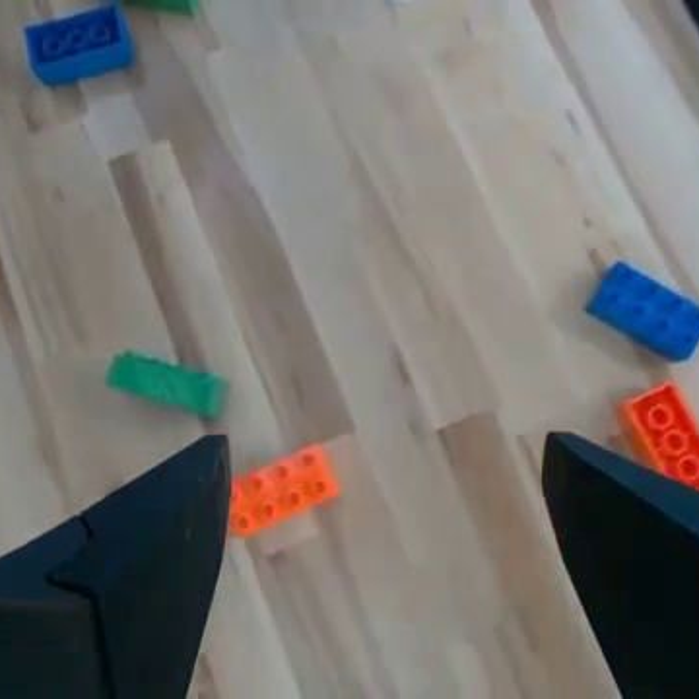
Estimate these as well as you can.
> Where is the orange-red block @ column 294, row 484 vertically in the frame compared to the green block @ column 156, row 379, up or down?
down
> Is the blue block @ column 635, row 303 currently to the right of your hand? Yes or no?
yes
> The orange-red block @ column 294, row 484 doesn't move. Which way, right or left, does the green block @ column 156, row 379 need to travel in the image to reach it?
right
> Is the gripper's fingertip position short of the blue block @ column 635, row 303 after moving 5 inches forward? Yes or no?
yes
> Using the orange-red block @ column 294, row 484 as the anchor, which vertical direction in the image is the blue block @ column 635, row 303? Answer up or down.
up
